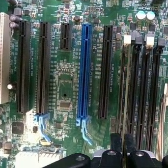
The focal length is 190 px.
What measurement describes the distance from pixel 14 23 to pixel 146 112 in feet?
0.501

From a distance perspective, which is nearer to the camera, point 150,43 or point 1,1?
point 150,43

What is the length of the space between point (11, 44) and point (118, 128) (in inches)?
5.33

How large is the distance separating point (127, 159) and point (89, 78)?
0.313 feet

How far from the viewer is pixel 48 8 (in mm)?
194

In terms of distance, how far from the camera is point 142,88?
0.608 ft

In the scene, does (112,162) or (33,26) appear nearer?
(112,162)

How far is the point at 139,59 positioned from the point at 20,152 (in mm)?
149

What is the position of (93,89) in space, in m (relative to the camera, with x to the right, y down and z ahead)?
(0.010, 0.006, 0.194)

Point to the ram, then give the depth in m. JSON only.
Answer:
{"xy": [124, 87], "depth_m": 0.187}

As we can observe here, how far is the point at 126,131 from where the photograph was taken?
0.190 metres

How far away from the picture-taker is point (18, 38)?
200mm

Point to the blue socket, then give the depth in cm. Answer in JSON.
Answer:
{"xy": [84, 68], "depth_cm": 18.4}

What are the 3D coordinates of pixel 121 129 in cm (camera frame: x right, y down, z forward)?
(3.7, 4.4, 18.6)

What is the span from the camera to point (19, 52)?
0.190 meters

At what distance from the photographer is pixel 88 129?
197 mm

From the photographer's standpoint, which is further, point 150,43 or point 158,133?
point 158,133

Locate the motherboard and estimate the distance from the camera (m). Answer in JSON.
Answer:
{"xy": [62, 87], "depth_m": 0.198}

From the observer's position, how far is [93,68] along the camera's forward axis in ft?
0.632

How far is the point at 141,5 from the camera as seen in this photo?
0.183m
